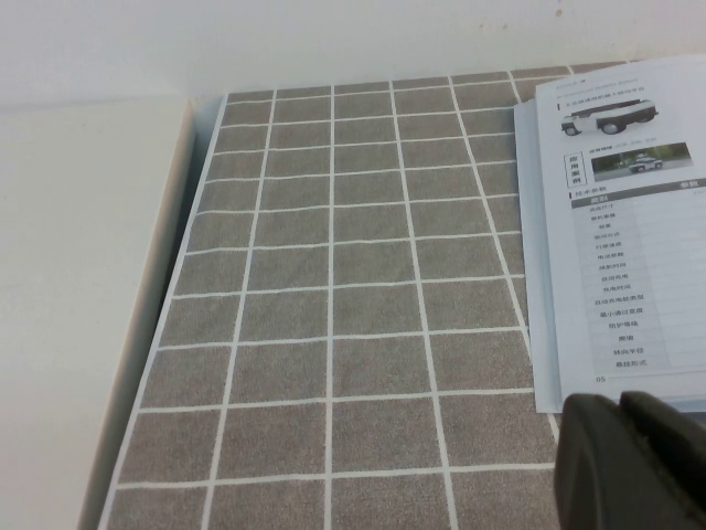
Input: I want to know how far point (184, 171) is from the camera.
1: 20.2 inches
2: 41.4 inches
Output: 1: 20.2 inches
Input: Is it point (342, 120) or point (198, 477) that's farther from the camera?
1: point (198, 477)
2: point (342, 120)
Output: 2: point (342, 120)
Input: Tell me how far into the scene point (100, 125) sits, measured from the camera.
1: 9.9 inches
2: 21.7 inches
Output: 2: 21.7 inches
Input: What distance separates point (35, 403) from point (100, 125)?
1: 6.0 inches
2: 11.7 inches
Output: 2: 11.7 inches
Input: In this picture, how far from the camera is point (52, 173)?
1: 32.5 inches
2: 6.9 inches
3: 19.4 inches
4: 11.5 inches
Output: 3: 19.4 inches
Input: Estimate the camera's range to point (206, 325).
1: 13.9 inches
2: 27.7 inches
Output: 1: 13.9 inches
